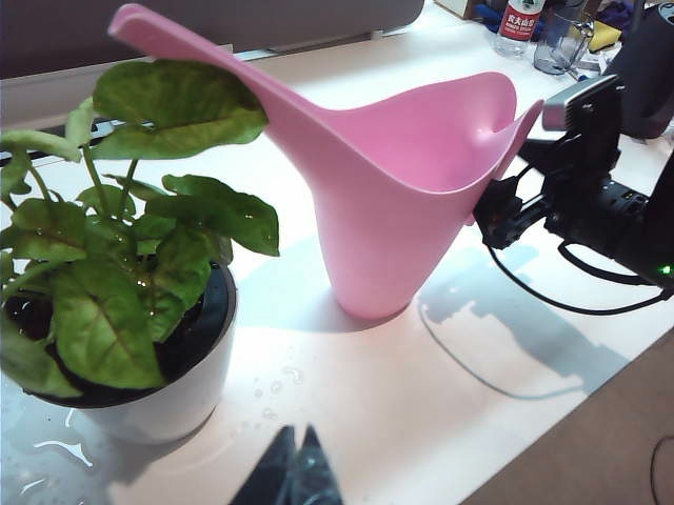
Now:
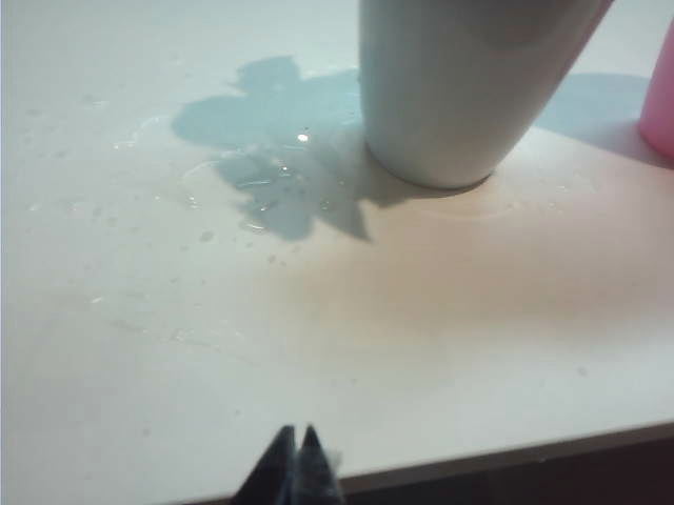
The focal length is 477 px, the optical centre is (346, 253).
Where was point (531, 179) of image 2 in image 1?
[247, 392]
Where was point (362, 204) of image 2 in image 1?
[109, 489]
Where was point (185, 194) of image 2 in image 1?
out of view
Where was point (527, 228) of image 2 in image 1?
[245, 451]
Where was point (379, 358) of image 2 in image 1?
out of view
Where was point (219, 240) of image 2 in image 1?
out of view
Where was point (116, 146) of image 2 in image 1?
out of view
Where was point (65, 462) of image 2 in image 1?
out of view
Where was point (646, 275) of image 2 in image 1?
[332, 456]
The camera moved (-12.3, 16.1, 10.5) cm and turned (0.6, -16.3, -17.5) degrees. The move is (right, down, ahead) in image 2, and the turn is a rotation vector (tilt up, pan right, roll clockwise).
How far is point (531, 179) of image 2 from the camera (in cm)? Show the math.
Match in image 1: (247, 392)
Lens distortion: small
Corrected for the turn = (247, 392) rotated by (-0.6, 16.3, 17.5) degrees = (345, 378)
Disparity in y = 378 - 179 = 199 px
Pixels from centre = 378 - 253 = 125 px
Depth = (focal length * move down - pixels from centre * move ahead) / disparity = (477 * 16.1 - 125 * 10.5) / 199 = (7679.7 - 1312.5) / 199 = 6367.2 / 199 = 32.0 cm
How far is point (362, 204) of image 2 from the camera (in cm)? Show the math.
Match in image 1: (109, 489)
Lens distortion: small
Corrected for the turn = (109, 489) rotated by (-0.6, 16.3, 17.5) degrees = (206, 415)
Disparity in y = 415 - 204 = 211 px
Pixels from centre = 415 - 253 = 162 px
Depth = (focal length * move down - pixels from centre * move ahead) / disparity = (477 * 16.1 - 162 * 10.5) / 211 = (7679.7 - 1701) / 211 = 5978.7 / 211 = 28.3 cm
